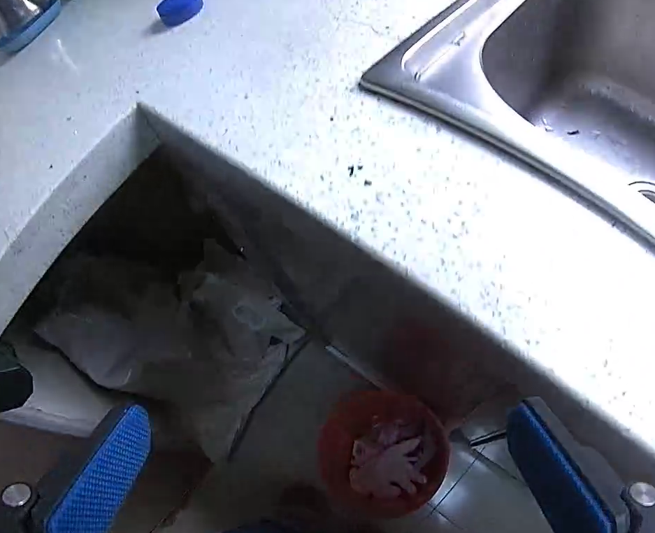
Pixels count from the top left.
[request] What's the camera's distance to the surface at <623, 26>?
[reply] About 346 mm from the camera.
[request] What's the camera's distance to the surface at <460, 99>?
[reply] About 209 mm from the camera.
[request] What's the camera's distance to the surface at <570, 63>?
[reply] About 417 mm from the camera.
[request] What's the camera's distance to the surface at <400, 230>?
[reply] About 185 mm from the camera.
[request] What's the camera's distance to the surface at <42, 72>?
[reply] About 368 mm from the camera.
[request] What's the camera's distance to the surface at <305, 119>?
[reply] About 228 mm from the camera.
